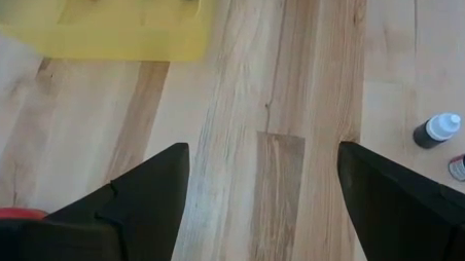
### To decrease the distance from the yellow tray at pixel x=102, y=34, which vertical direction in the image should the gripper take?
up

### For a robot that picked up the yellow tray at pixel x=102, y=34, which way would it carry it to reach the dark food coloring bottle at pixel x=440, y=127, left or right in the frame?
right

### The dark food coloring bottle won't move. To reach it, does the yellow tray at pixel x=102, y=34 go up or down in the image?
down

